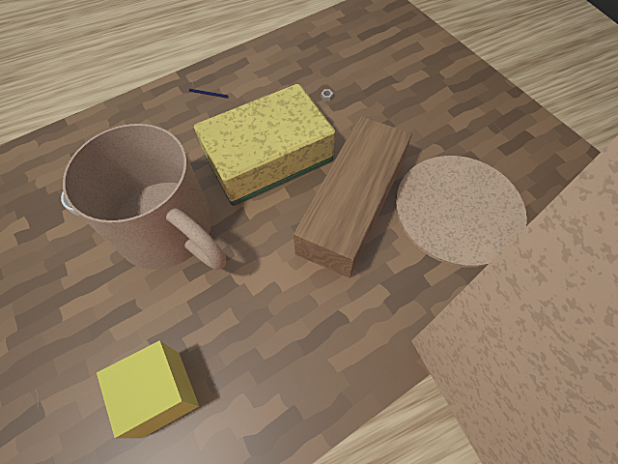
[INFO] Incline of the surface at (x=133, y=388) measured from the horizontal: 0 deg
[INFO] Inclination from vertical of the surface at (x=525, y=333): 0 deg
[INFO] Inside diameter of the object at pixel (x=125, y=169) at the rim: 0.07 meters
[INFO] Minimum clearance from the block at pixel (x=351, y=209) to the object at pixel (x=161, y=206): 0.05 meters
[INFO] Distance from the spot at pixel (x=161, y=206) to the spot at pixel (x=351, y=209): 0.12 meters
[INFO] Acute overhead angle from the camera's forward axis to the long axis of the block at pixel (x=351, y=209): 27 deg
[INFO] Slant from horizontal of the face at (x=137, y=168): 90 deg
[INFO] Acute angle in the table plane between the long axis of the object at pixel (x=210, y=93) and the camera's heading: 75 deg
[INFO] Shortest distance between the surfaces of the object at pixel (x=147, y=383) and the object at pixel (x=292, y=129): 0.12 meters
